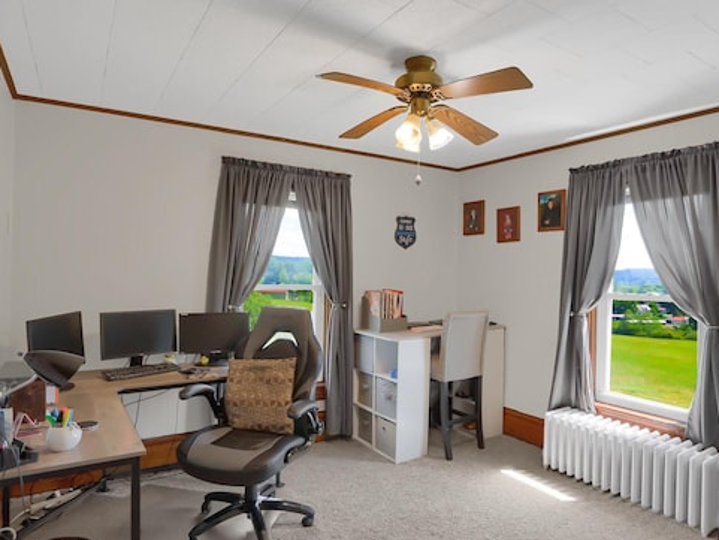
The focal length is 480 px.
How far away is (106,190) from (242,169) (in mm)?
945

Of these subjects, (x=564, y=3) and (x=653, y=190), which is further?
(x=653, y=190)

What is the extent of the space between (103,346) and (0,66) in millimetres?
1637

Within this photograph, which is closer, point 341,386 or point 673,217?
point 673,217

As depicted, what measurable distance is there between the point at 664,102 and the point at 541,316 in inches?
71.7

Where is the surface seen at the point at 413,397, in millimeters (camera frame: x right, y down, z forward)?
(428, 1011, 3752)

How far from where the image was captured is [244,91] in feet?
9.40

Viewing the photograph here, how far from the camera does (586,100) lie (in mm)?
2839

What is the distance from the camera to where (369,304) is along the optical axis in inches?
165

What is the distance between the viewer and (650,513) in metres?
2.83

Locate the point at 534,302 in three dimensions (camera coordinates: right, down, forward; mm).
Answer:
(1494, 284, 4041)

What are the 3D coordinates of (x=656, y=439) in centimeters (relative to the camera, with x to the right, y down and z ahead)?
(188, 107, 296)

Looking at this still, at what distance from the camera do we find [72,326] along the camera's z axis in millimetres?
2908

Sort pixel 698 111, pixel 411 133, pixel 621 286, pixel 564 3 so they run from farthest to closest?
pixel 621 286 → pixel 698 111 → pixel 411 133 → pixel 564 3

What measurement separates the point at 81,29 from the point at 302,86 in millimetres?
1074

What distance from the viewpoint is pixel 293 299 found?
4.13m

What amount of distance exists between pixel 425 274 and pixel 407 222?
1.79 feet

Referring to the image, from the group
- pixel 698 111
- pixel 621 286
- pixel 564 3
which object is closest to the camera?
pixel 564 3

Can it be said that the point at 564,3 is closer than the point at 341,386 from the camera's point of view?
Yes

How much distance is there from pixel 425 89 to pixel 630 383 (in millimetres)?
2687

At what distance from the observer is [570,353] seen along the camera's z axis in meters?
3.63

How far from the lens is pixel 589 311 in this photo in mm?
3608

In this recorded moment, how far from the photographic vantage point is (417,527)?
8.82 feet
